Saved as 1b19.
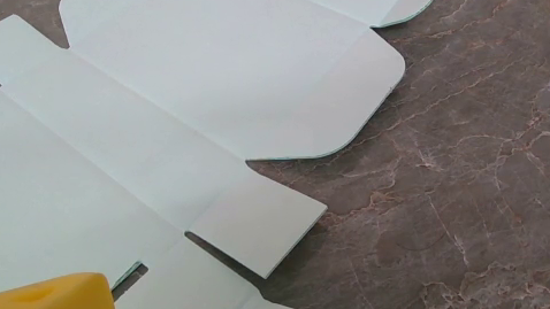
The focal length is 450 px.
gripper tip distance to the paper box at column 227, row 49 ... 0.185 m.
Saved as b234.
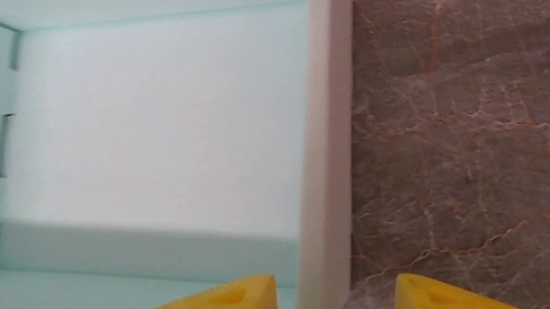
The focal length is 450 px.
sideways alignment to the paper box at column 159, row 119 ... Left 0.066 m.
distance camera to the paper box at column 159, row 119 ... 0.168 m.
